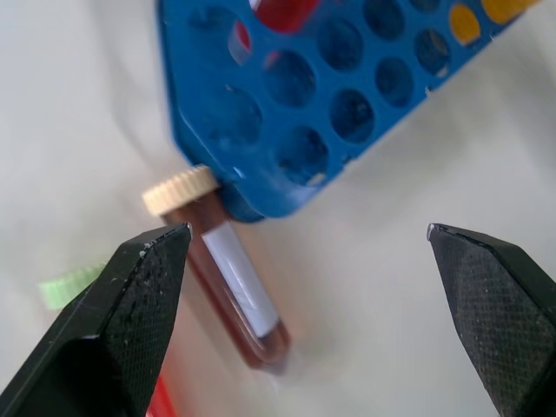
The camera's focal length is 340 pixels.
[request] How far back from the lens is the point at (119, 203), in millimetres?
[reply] 171 millimetres
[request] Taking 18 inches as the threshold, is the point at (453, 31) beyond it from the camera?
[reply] no
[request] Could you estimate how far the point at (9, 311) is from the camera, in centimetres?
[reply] 15.0 centimetres
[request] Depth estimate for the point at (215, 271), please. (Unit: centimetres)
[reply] 16.2 centimetres
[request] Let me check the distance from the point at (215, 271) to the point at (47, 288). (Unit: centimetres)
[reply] 7.3 centimetres
